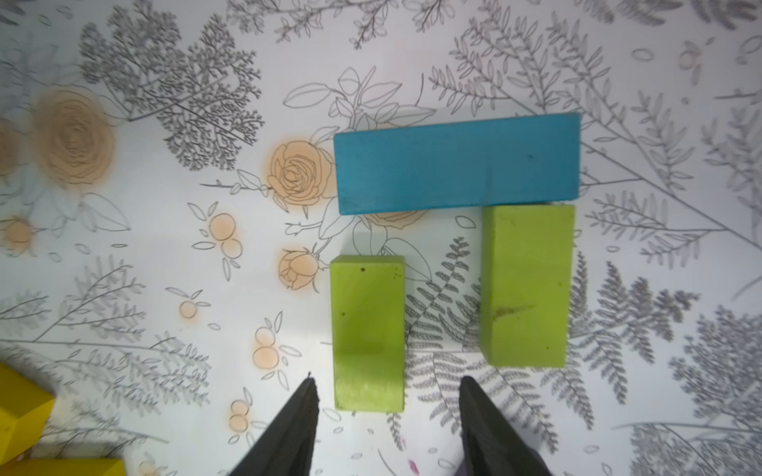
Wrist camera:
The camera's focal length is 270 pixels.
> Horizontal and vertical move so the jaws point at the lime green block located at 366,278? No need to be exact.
1 centimeter left; 3 centimeters up
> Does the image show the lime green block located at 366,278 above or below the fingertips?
above
